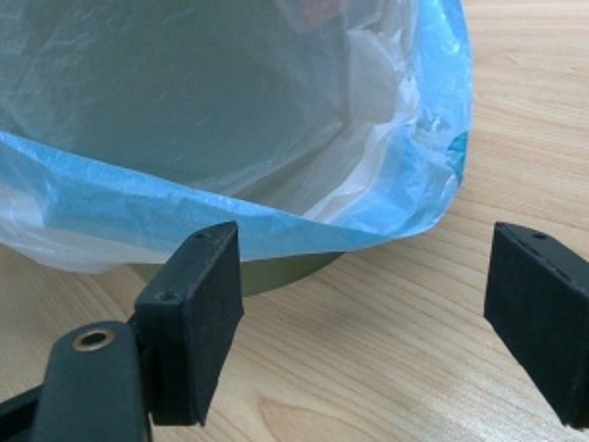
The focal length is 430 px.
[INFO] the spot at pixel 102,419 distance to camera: 5.4 cm
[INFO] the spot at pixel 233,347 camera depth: 18.2 cm
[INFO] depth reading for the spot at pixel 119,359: 6.5 cm
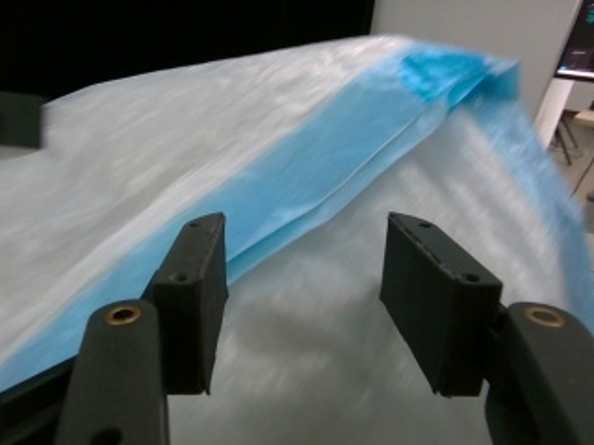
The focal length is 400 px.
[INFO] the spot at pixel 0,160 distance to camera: 17.5 cm
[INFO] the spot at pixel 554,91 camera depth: 165.1 cm
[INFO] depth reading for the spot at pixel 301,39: 151.4 cm
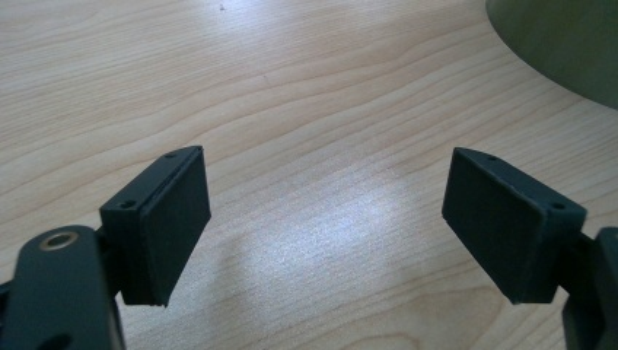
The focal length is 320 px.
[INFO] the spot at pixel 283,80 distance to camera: 16.9 cm
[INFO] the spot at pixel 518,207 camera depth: 7.6 cm
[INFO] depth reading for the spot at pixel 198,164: 9.4 cm
